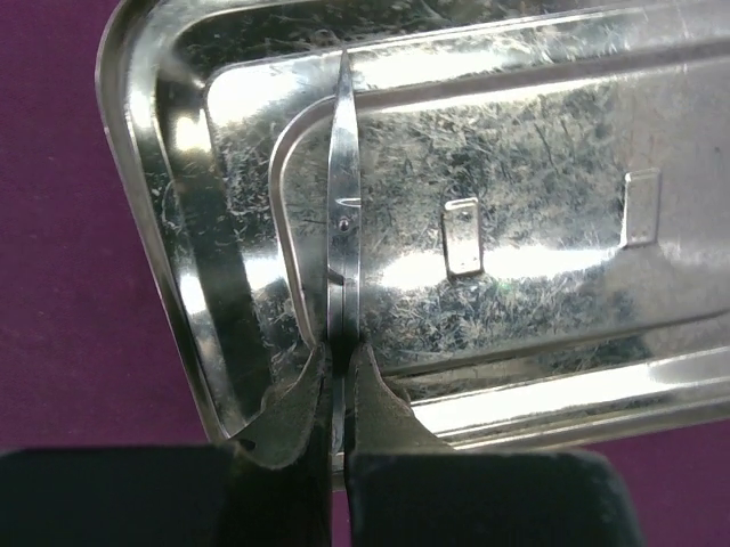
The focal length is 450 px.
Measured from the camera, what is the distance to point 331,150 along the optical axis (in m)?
0.125

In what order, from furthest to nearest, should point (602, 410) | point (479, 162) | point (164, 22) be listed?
1. point (602, 410)
2. point (479, 162)
3. point (164, 22)

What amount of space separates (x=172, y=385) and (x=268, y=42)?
111 millimetres

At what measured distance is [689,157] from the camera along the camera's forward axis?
0.142 meters

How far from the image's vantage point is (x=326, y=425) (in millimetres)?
84

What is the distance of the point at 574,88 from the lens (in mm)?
131

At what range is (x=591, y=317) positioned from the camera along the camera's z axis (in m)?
0.156

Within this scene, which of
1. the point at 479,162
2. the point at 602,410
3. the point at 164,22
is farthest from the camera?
the point at 602,410

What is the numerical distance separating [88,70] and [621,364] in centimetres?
19.6

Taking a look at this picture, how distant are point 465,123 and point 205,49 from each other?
0.075 metres

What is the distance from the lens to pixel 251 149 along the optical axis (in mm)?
127

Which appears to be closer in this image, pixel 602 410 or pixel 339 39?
pixel 339 39

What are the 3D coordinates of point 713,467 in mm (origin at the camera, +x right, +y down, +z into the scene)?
(145, 81, 187)

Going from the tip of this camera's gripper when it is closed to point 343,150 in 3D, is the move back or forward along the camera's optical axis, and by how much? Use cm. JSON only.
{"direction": "back", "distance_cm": 2.3}

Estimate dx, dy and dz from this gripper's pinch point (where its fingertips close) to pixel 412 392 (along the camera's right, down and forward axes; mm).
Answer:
(22, 17, 9)

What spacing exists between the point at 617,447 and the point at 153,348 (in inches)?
7.08

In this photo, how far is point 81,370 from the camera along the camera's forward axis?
144 millimetres

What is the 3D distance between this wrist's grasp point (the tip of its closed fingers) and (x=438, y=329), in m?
0.032

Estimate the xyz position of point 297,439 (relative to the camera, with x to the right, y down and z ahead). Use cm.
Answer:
(-1.3, 2.8, 7.5)

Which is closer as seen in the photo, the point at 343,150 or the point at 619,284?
the point at 343,150

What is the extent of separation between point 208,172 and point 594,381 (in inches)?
6.00

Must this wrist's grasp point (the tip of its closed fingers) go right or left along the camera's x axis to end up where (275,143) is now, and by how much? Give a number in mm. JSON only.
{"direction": "left", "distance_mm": 20}

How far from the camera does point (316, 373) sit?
114 mm

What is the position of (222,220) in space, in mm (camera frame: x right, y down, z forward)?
(-45, -17, 133)

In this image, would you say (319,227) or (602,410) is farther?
(602,410)

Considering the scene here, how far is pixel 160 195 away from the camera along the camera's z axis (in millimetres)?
127

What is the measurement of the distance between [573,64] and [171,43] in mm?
112
